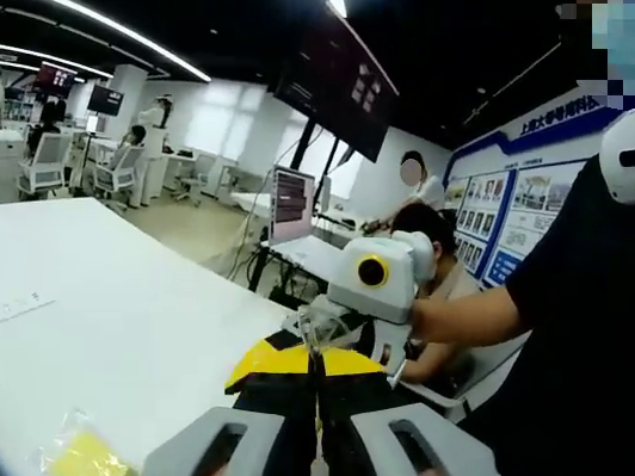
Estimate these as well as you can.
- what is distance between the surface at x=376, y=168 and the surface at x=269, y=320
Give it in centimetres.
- ~422.2 cm
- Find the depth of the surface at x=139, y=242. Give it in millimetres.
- The surface at x=139, y=242 sits about 647 mm away.
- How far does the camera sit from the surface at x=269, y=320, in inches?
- Looks like 22.6 in.
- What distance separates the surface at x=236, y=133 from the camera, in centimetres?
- The depth is 449.2 cm.
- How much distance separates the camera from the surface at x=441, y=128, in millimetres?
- It's roughly 3592 mm from the lens.
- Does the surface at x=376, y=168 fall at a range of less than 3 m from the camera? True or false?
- false
